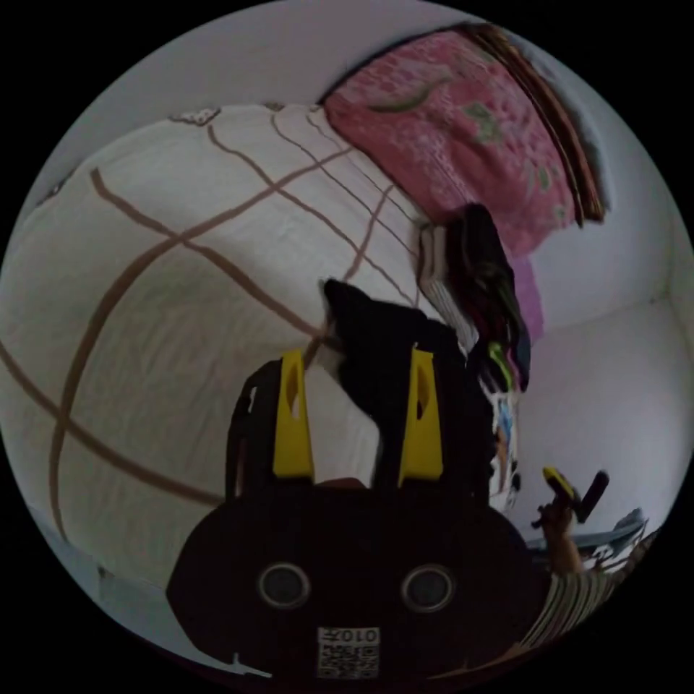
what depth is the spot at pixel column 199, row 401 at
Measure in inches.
5.5 inches.
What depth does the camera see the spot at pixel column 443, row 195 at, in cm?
47.5 centimeters.
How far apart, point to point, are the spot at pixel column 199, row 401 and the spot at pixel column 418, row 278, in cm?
51.3 centimeters.
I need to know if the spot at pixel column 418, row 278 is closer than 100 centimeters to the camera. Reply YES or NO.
YES.
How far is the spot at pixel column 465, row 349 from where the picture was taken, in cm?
61.2 centimeters.
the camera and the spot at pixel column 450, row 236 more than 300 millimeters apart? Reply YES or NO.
YES.
